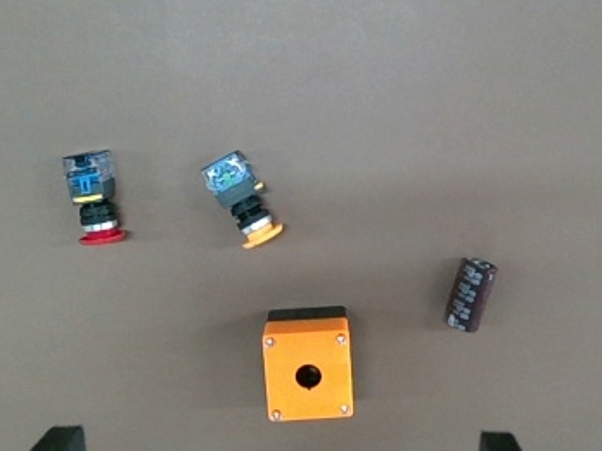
On the screen, to get to the orange box at (308, 367), which vertical direction does the dark cylinder need to take?
Down.
Quick check: is the hand left or right of the red-capped button at (92, 199) in the frame?
Right.
In this photo, would you say the orange box at (308, 367) is down or up from the yellow-capped button at (241, 196)?
Down.
Is it left or right that the dark cylinder needs to move in order to be horizontally centred in the image?
Left.
Gripper needs clearance from the yellow-capped button at (241, 196). Right or left?
Right.
do the fingertips undershoot the orange box at (308, 367) when the gripper goes 20 centimetres forward? Return a boolean.
True
Going by the image alone, is the red-capped button at (92, 199) on the right or the left of the orange box at (308, 367)?
Left.
